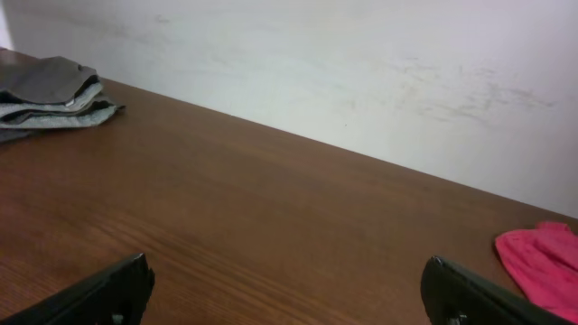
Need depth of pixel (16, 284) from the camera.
25.2 centimetres.
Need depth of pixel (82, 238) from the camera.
30.6 centimetres.
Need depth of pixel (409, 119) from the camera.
57.0 centimetres.
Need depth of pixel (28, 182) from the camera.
36.8 centimetres.
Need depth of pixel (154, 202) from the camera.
37.7 centimetres.
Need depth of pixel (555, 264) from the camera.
38.6 centimetres.
